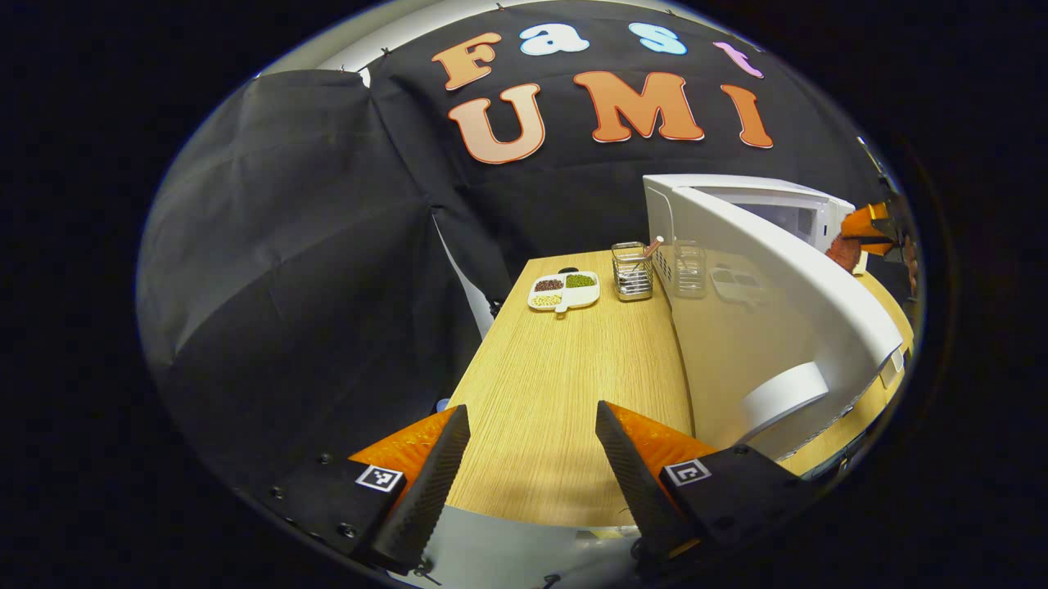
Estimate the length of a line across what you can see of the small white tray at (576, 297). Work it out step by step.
True size ≈ 17.1 cm
Edges: (527, 297), (600, 287)
Size in the image = √((600 - 527)² + (297 - 287)²) = 74 px
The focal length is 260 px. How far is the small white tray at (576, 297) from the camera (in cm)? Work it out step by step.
Depth = focal length · true size / size in the image = 260 · 17.1 / 74 = 60.1 cm
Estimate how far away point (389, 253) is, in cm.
70.6
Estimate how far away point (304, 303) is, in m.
0.439
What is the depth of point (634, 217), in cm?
76.7
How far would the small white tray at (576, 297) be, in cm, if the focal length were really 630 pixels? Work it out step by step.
Depth = focal length · true size / size in the image = 630 · 17.1 / 74 = 145.6 cm
